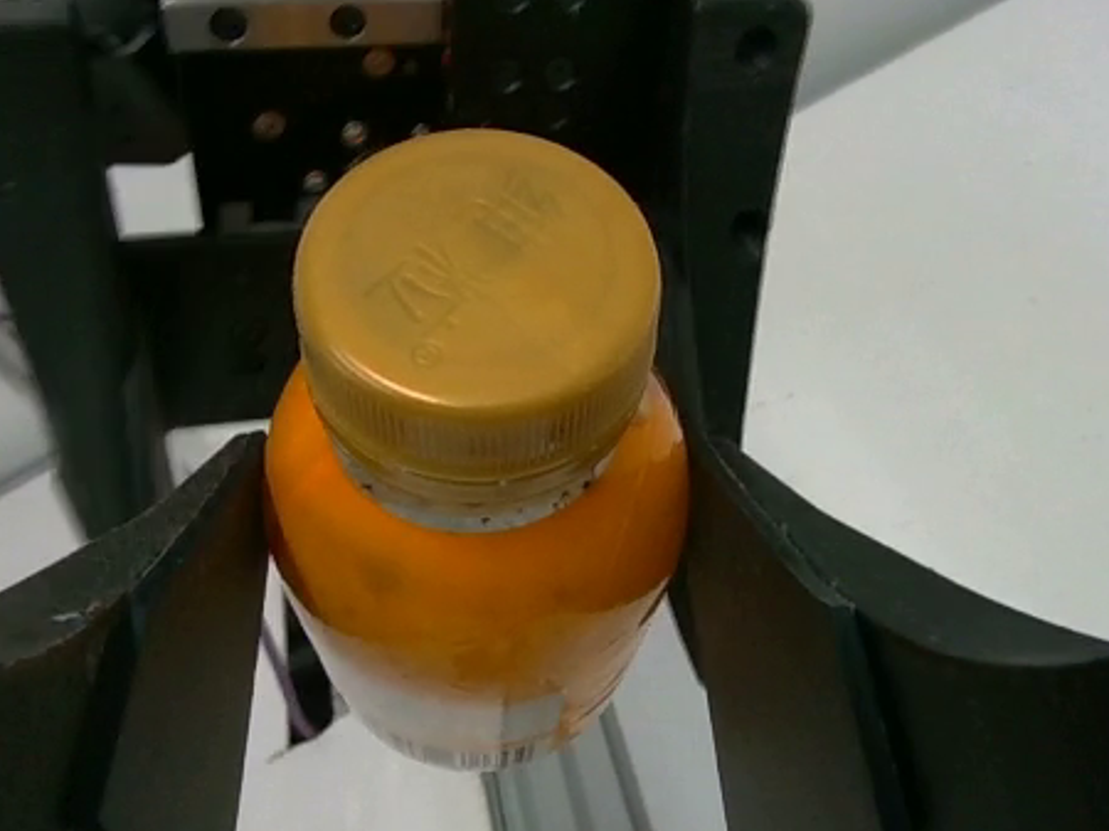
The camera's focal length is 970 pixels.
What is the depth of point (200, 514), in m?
0.110
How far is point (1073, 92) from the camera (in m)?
0.674
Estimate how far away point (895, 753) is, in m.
0.068
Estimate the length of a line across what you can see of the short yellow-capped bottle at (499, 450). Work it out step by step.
Real span ≈ 5.5 cm
Edge pixels: (267, 450), (683, 450)
Span in pixels = 683 - 267 = 416 px
